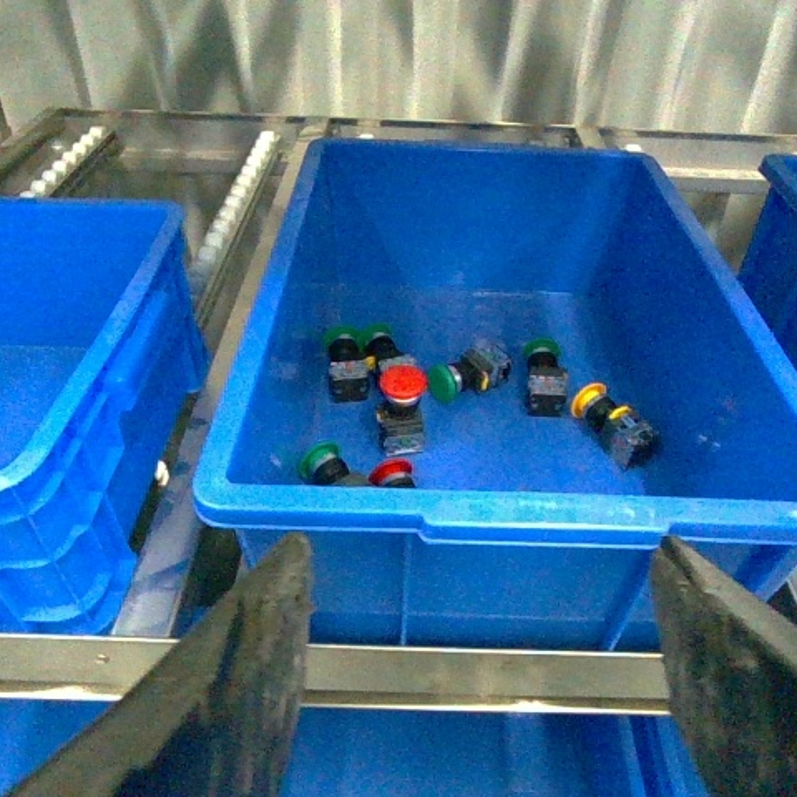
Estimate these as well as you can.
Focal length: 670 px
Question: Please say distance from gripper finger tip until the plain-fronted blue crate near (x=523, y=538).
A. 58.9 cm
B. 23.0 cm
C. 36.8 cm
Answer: B.

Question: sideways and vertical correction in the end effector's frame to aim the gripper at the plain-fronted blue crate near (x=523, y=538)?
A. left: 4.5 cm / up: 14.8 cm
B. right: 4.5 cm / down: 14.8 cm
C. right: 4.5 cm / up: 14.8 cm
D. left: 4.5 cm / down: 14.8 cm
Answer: B.

